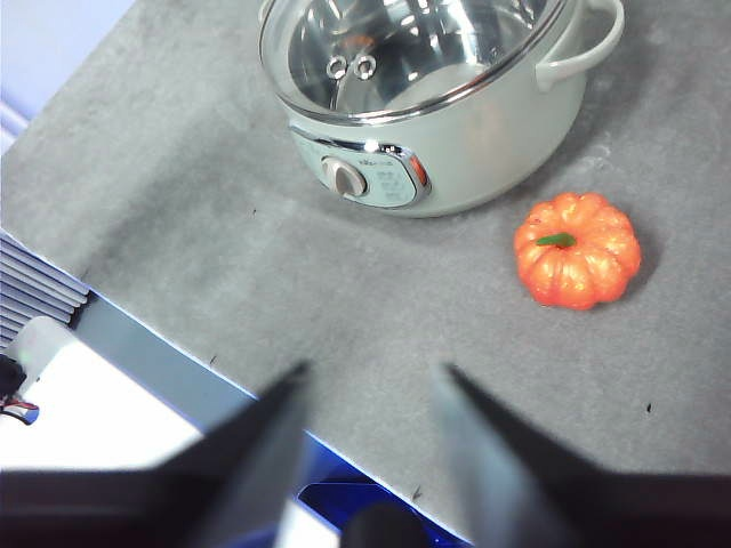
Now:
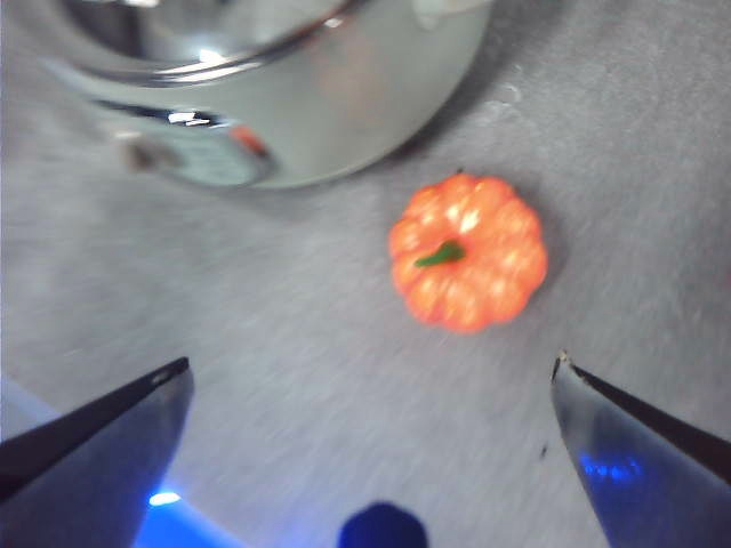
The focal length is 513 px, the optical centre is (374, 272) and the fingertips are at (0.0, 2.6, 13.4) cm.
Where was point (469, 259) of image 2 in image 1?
[578, 245]
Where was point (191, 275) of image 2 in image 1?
[354, 285]
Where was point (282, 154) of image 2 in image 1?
[435, 181]
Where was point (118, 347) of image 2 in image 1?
[296, 336]
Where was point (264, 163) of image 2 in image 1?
[422, 188]
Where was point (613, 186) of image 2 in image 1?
[691, 210]
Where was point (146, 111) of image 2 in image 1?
[353, 144]
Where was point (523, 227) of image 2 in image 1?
[620, 222]
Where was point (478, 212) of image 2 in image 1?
[583, 213]
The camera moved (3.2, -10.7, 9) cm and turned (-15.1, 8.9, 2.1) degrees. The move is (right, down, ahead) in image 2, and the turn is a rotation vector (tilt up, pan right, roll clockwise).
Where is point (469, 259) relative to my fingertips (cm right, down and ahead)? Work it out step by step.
Same point in image 1: (578, 245)
Lens distortion: small
Corrected for the turn = (578, 245) rotated by (15.1, -8.9, -2.1) degrees = (494, 103)
Shift in y = 103 - 259 = -156 px
Pixels from centre = 103 - 272 = -169 px
Depth = (focal length * move down - pixels from centre * move ahead) / shift = (513 * (-10.7) - (-169) * 9) / (-156) = (-5489.1 - (-1521)) / (-156) = -3968.1 / (-156) = 25.4 cm
Right of the camera = (x - centre x) * depth / focal length = (469 - 374) * 25.4 / 513 = 4.7 cm
Down from the camera = (y - centre y) * depth / focal length = (259 - 272) * 25.4 / 513 = -0.6 cm
From the fingertips = (right, down, depth) - fingertips = (4.7, -0.6, 25.4) - (0.0, 2.6, 13.4) = (4.7, -3.2, 12.0) cm
Would closing now pinch that exact spot? no
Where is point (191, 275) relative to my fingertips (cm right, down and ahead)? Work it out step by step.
Same point in image 1: (354, 285)
Lens distortion: small
Corrected for the turn = (354, 285) rotated by (15.1, -8.9, -2.1) degrees = (269, 148)
Shift in y = 148 - 275 = -127 px
Pixels from centre = 148 - 272 = -124 px
Depth = (focal length * move down - pixels from centre * move ahead) / shift = (513 * (-10.7) - (-124) * 9) / (-127) = (-5489.1 - (-1116)) / (-127) = -4373.1 / (-127) = 34.4 cm
Right of the camera = (x - centre x) * depth / focal length = (191 - 374) * 34.4 / 513 = -12.3 cm
Down from the camera = (y - centre y) * depth / focal length = (275 - 272) * 34.4 / 513 = 0.2 cm
From the fingertips = (right, down, depth) - fingertips = (-12.3, 0.2, 34.4) - (0.0, 2.6, 13.4) = (-12.3, -2.4, 21.0) cm
Would closing now pinch that exact spot? no
